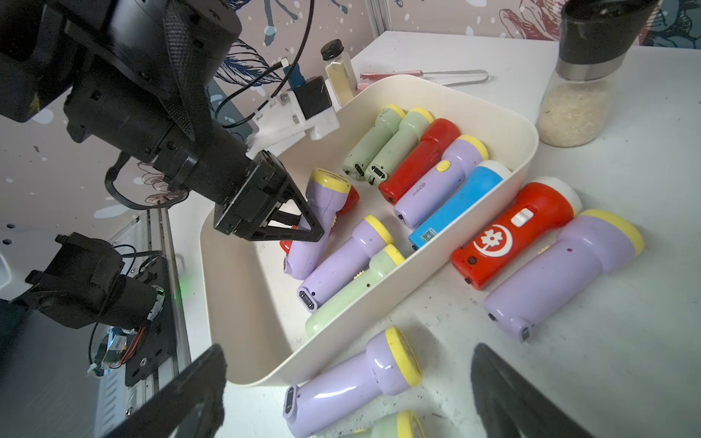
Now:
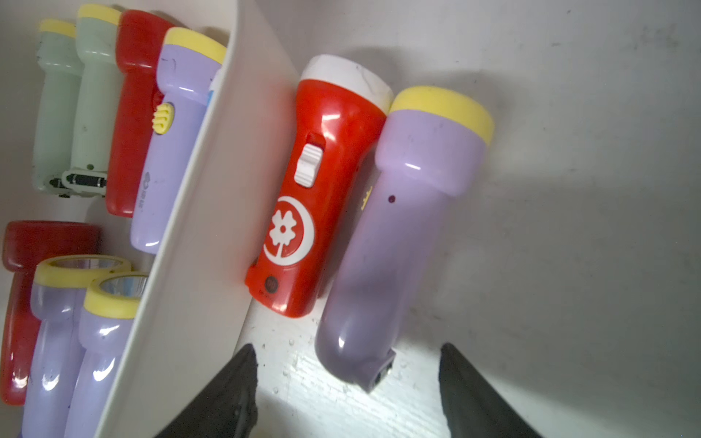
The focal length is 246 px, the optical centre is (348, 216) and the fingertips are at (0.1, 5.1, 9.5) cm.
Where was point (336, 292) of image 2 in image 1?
[515, 280]
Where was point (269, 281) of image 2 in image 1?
[471, 258]
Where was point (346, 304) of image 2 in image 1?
[522, 287]
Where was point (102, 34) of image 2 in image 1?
[420, 120]
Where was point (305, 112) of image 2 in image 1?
[531, 195]
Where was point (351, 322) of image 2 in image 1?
[521, 296]
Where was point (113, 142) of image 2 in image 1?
[403, 163]
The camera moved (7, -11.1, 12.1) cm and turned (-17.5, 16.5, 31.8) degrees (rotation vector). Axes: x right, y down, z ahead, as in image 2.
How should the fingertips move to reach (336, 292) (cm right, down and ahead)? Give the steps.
In image 1: (515, 280)
Lens distortion: small
Corrected for the turn = (515, 280) rotated by (17.5, -16.5, -31.8) degrees = (419, 136)
Parallax in y = 136 − 292 = -156 px
Pixels from centre = 136 − 216 = -80 px
Depth = (focal length × move down − pixels from centre × move ahead) / parallax = (246 × (-11.1) − (-80) × 12.1) / (-156) = (-2730.6 − (-968)) / (-156) = -1762.6 / (-156) = 11.3 cm
Right of the camera ≈ -0.5 cm
Down from the camera ≈ 3.3 cm
Offset = (right, down, depth) − fingertips = (-0.5, 3.3, 11.3) − (0.1, 5.1, 9.5) = (-0.6, -1.8, 1.8) cm
Between the fingers? no
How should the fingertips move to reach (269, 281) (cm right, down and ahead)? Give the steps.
In image 1: (471, 258)
Lens distortion: small
Corrected for the turn = (471, 258) rotated by (17.5, -16.5, -31.8) degrees = (380, 137)
Parallax in y = 137 − 281 = -144 px
Pixels from centre = 137 − 216 = -79 px
Depth = (focal length × move down − pixels from centre × move ahead) / parallax = (246 × (-11.1) − (-79) × 12.1) / (-144) = (-2730.6 − (-955.9)) / (-144) = -1774.7 / (-144) = 12.3 cm
Right of the camera ≈ -3.9 cm
Down from the camera ≈ 3.0 cm
Offset = (right, down, depth) − fingertips = (-3.9, 3.0, 12.3) − (0.1, 5.1, 9.5) = (-4.0, -2.1, 2.8) cm
Between the fingers? no
